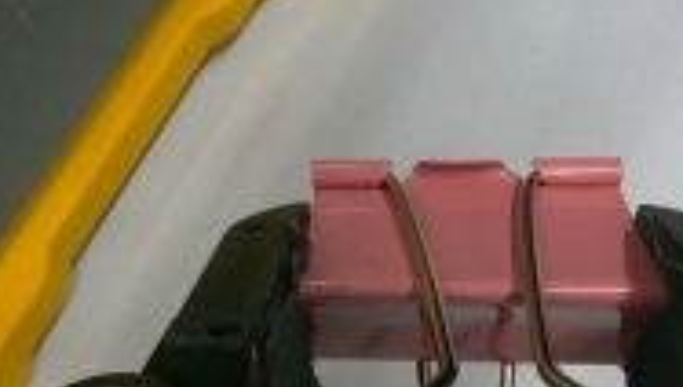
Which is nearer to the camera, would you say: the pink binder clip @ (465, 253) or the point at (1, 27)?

Should be the pink binder clip @ (465, 253).

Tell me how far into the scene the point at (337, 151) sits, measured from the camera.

The point at (337, 151) sits about 24.0 cm away.

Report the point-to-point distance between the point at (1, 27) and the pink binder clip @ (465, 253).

It comes to 13.7 cm.

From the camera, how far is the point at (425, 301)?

The camera is 8.4 cm from the point at (425, 301).

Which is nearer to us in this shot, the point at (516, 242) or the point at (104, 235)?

The point at (516, 242) sits closer.

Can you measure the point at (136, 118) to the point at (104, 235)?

I'd say 3.7 cm.

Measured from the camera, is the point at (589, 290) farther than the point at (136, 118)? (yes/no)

No

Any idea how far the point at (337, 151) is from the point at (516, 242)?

About 15.5 cm.

